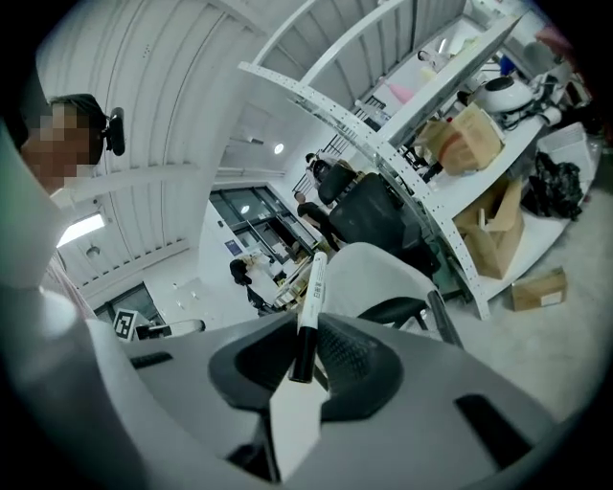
Between point (x=259, y=228) and point (x=201, y=235), what's the distance in feet? Roughly is fine. Tell me briefly.
Point (x=259, y=228) and point (x=201, y=235) sit about 7 feet from each other.

whether the chair at pixel (x=383, y=278) is farther from the viewer than point (x=259, y=228)
no

Work out how far point (x=294, y=289) is from the camera's viewpoint. Give it in feet. Roughly is fine. Tell me briefly.
The distance between the lens and point (x=294, y=289) is 8 feet.

does the camera sit more than 23 feet from point (x=217, y=264)
no

What's the spatial distance between the chair at pixel (x=383, y=278) and point (x=188, y=248) in feet? Roughly is fine. Tell me briefly.
The distance from the chair at pixel (x=383, y=278) to point (x=188, y=248) is 12 feet.

Depth ordering question: point (x=201, y=235) in front of point (x=193, y=284) relative to the camera?
no

What's the distance to point (x=238, y=275) from the camera position in feet? Roughly is fine. Tell me briefly.
Point (x=238, y=275) has a depth from the camera of 9 feet.

Looking at this photo, what's the depth of point (x=188, y=248) in feet? Roughly is fine. Tell me briefly.
The camera sees point (x=188, y=248) at a depth of 9 feet.

